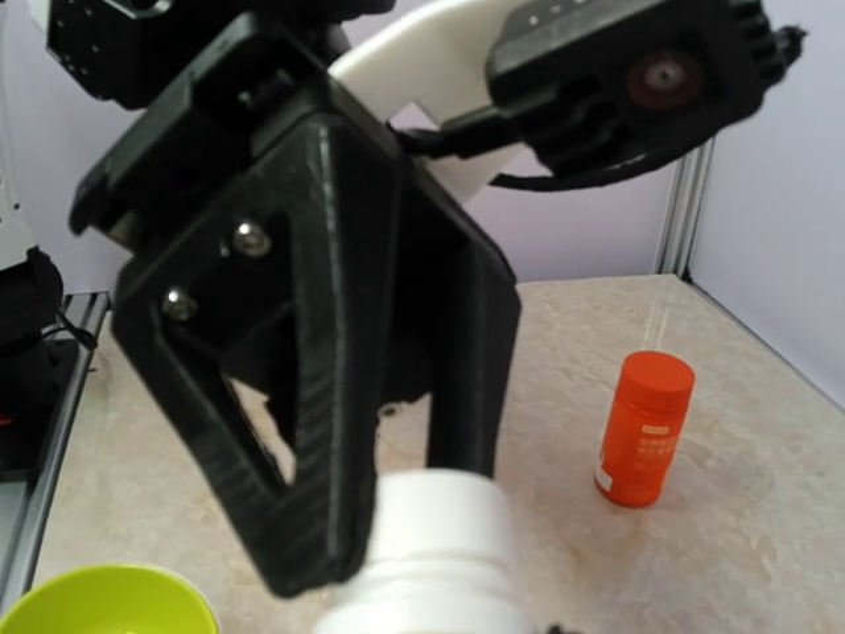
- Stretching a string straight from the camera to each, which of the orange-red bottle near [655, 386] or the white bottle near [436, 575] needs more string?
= the orange-red bottle
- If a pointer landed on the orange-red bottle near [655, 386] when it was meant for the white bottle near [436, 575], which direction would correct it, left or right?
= left
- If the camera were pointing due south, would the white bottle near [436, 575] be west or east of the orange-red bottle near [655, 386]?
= east
